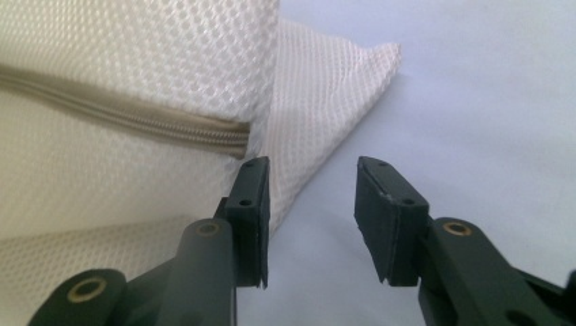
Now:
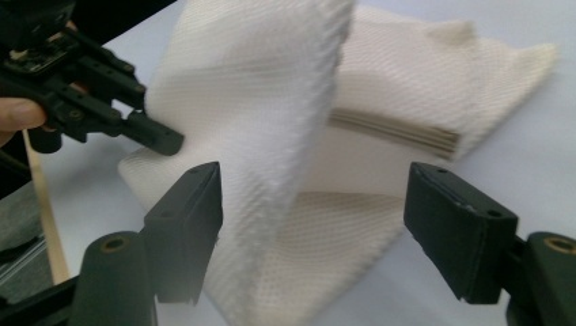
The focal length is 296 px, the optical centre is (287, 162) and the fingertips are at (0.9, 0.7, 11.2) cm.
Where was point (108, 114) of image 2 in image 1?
out of view
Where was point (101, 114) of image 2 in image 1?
out of view
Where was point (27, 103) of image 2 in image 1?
out of view
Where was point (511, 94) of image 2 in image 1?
[357, 101]
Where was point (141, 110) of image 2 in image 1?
out of view
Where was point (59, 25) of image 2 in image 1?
out of view
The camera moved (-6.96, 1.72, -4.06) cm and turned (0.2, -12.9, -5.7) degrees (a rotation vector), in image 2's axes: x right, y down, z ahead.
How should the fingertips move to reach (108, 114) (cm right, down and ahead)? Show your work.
Same point in image 1: out of view, so can't triangulate
Estimated depth: about 21.0 cm
Right of the camera = (x - centre x) * depth / focal length = (108 - 287) * 21.0 / 296 = -12.7 cm
Down from the camera = (y - centre y) * depth / focal length = (114 - 162) * 21.0 / 296 = -3.4 cm
Offset = (right, down, depth) - fingertips = (-12.7, -3.4, 21.0) - (0.9, 0.7, 11.2) = (-13.6, -4.1, 9.8) cm
Would the fingertips close on that exact spot? no
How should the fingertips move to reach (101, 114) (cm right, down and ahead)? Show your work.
Same point in image 1: out of view, so can't triangulate
Estimated depth: about 20.9 cm
Right of the camera: about -13.3 cm
Down from the camera: about -3.4 cm
Offset = (right, down, depth) - fingertips = (-13.3, -3.4, 20.9) - (0.9, 0.7, 11.2) = (-14.2, -4.1, 9.7) cm
Would the fingertips close on that exact spot? no
